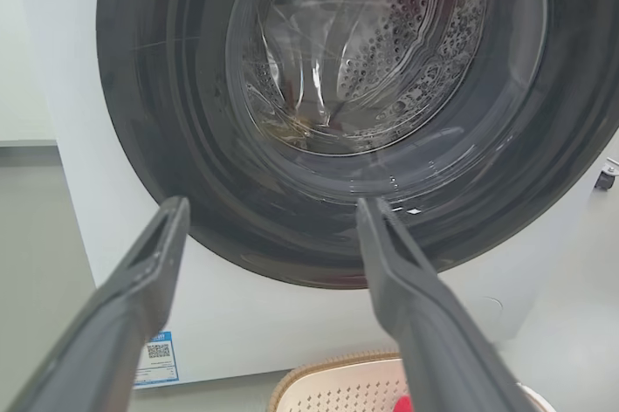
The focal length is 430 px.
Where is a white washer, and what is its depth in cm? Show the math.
Location: (376, 25)
Opposite edges: (54, 122), (618, 122)
Span in the image = 618 - 54 = 564 px
True span ≈ 56.6 cm
Distance from the camera = focal length × true span / span in the image = 430 × 56.6 / 564 = 43.2 cm
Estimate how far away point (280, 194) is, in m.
0.45
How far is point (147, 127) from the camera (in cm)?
38.0
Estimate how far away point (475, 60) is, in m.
0.44
